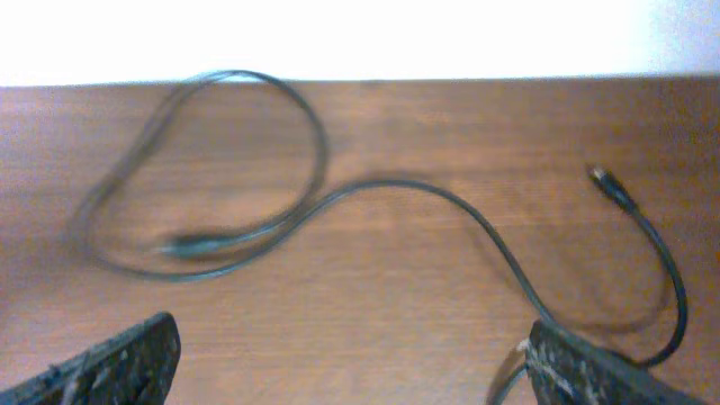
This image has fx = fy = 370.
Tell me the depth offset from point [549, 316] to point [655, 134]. about 6.1 cm
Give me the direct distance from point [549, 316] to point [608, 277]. about 6.1 cm
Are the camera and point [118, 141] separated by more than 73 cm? no
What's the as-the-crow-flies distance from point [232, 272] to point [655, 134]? about 38.8 cm
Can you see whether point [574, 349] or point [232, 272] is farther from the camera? point [232, 272]
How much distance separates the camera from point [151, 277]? about 27.1 cm
